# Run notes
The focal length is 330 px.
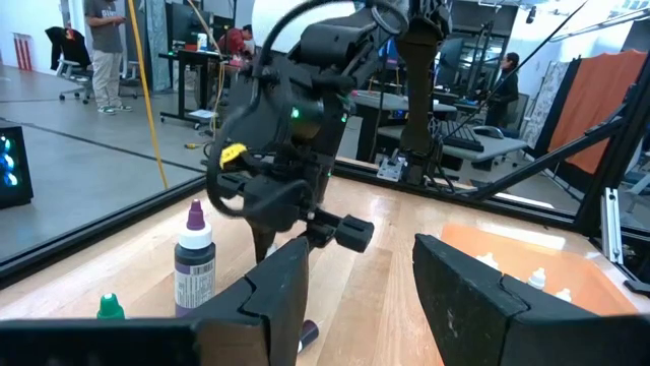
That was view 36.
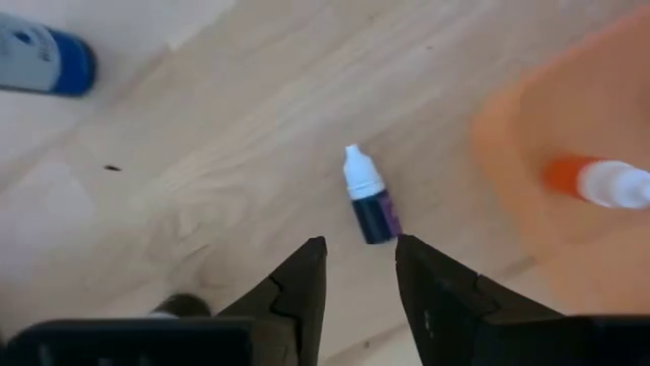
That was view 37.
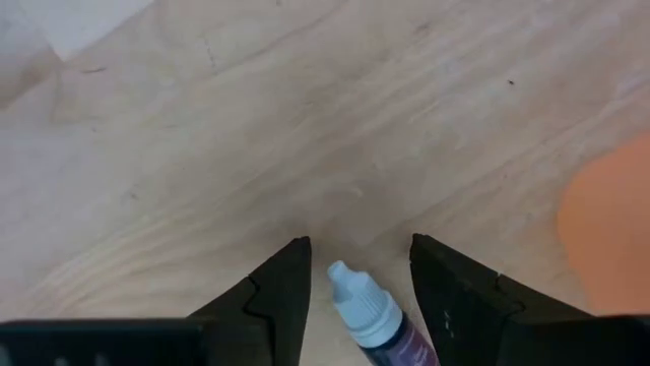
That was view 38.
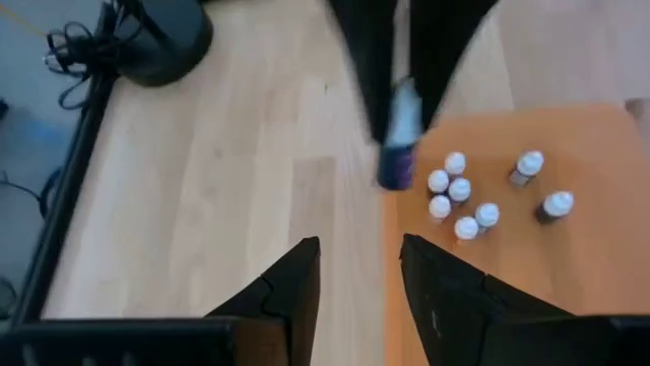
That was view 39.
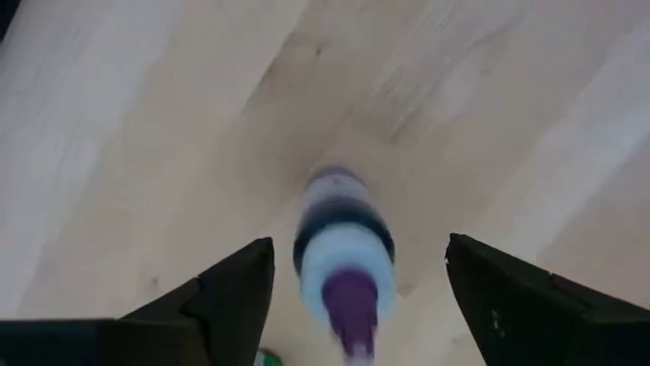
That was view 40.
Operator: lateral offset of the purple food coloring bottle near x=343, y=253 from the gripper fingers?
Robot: Left by 0.6 centimetres.
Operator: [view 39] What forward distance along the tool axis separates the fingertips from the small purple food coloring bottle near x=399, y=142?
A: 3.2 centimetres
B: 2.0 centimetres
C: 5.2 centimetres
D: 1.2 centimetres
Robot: C
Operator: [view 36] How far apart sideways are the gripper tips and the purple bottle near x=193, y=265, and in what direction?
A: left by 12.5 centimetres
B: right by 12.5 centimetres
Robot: A
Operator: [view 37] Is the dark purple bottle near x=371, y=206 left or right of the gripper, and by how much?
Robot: Right by 1.1 centimetres.
